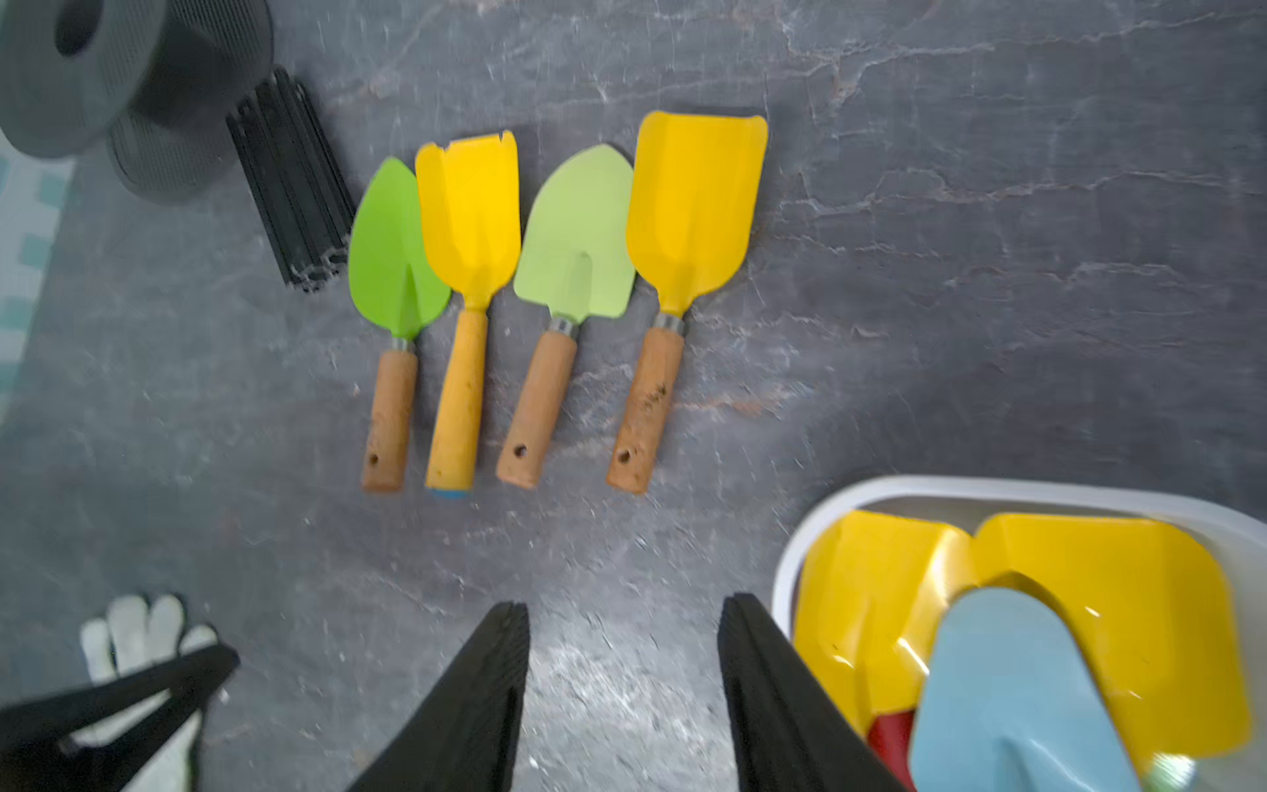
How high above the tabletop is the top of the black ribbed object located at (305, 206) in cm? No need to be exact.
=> 2 cm
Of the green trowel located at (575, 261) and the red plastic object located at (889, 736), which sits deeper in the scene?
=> The green trowel
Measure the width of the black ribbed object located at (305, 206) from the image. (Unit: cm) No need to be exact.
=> 7 cm
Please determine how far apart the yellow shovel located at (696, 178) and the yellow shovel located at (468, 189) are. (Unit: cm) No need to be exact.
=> 14 cm
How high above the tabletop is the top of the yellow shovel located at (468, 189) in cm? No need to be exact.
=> 3 cm
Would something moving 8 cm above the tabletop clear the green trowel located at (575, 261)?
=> Yes
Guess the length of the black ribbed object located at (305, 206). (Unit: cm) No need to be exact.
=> 15 cm
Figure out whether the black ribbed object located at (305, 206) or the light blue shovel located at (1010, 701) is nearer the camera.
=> The light blue shovel
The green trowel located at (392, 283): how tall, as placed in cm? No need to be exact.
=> 3 cm
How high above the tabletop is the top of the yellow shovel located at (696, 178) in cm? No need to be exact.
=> 3 cm
